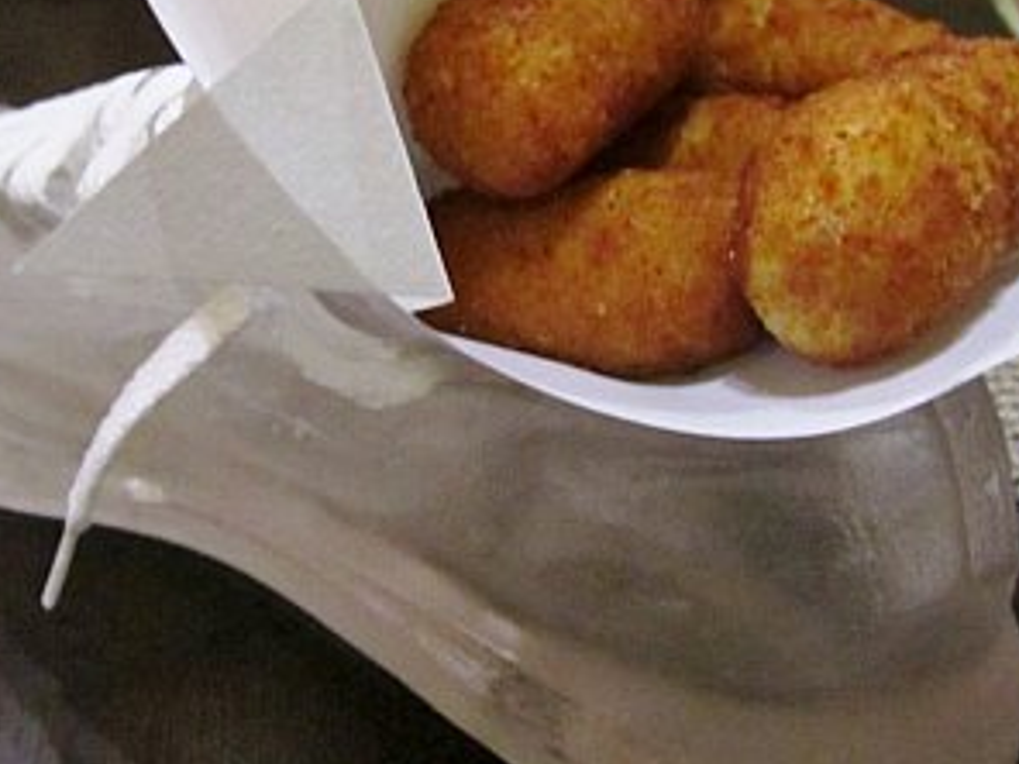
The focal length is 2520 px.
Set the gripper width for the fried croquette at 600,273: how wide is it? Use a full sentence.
The fried croquette at 600,273 is roughly 29 millimetres across.

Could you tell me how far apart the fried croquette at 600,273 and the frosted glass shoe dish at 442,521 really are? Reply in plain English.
Straight-line distance, the fried croquette at 600,273 to the frosted glass shoe dish at 442,521: 45 millimetres.

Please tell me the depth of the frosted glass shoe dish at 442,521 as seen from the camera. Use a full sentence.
The image puts the frosted glass shoe dish at 442,521 at a depth of 382 millimetres.

